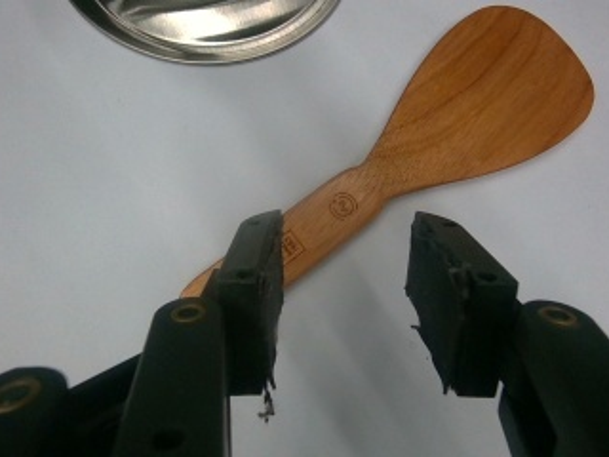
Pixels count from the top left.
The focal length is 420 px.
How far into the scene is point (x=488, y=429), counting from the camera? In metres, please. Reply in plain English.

In this image, the depth of point (x=488, y=429) is roughly 0.166 metres.

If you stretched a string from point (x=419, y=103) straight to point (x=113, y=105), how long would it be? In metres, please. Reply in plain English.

The distance from point (x=419, y=103) to point (x=113, y=105) is 0.138 metres.

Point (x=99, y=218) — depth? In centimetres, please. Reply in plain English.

From where the picture was taken, point (x=99, y=218) is about 16.9 centimetres away.

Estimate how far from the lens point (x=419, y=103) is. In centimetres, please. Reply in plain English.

The depth of point (x=419, y=103) is 19.2 centimetres.

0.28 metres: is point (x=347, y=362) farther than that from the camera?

no

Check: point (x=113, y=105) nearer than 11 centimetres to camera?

no

